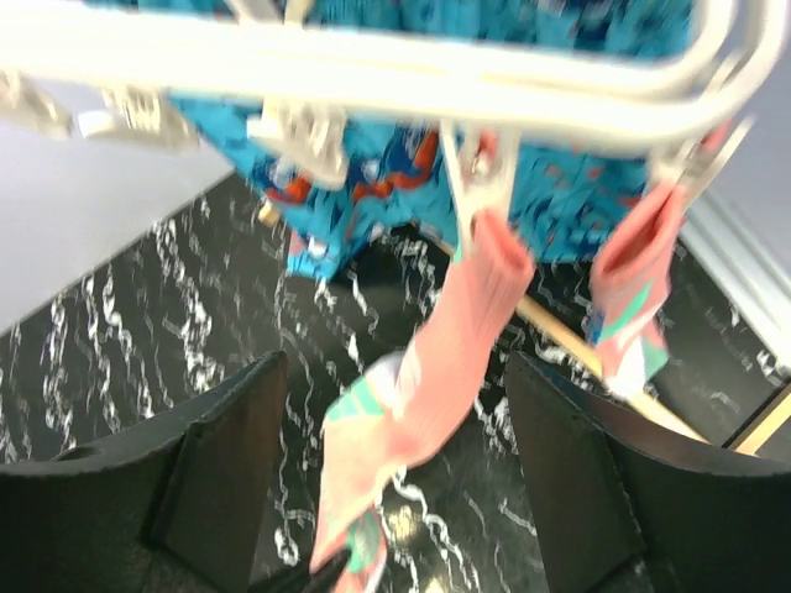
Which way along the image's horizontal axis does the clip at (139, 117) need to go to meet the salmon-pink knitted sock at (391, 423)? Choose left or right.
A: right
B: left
A
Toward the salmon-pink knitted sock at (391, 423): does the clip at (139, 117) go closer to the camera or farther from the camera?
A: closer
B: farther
B
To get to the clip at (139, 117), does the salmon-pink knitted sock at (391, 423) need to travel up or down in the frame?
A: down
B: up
B
